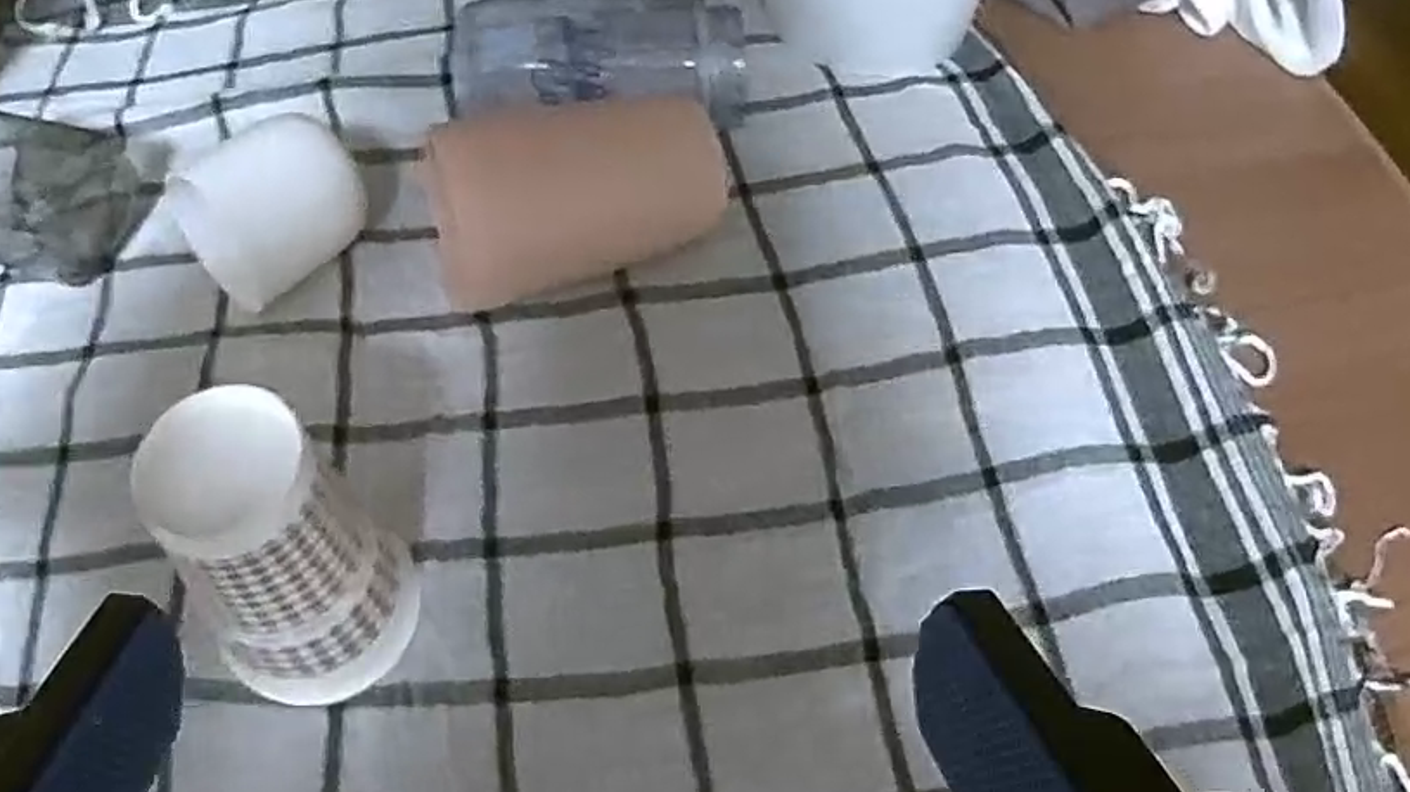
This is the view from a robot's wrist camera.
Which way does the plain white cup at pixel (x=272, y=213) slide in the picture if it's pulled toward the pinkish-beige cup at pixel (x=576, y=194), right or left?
Right
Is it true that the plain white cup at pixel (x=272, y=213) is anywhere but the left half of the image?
No
